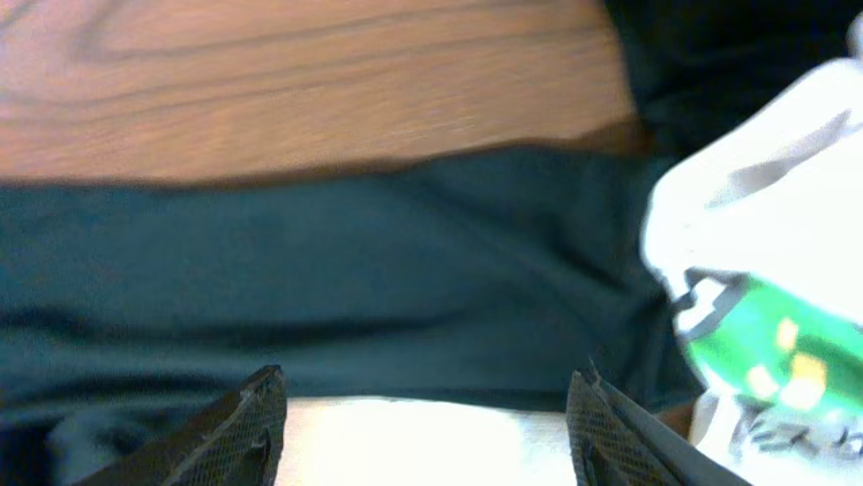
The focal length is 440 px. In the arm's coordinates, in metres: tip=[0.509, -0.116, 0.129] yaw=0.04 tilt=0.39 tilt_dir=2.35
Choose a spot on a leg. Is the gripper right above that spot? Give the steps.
Leg: pixel (337, 257)
Going straight down, the gripper lands at: (500, 270)
Gap right in the image ≈ -0.094 m
Gap up in the image ≈ 0.002 m
Image right, in the arm's axes = (cos(yaw), sin(yaw)) = (cos(0.04), sin(0.04)) = (0.999, 0.040)
Image up, in the arm's axes = (-sin(yaw), cos(yaw)) = (-0.040, 0.999)
Move = gap right × image right + gap up × image up = -0.094 × (0.999, 0.040) + 0.002 × (-0.040, 0.999) = (-0.094, -0.002) m
Target = tip + move = (0.509, -0.116) + (-0.094, -0.002) = (0.415, -0.118) m
Distance to move = √((-0.094)² + (-0.002)²) = 0.094 m
Lined up (within 0.02 m)? 0.094 ≥ 0.02, so no
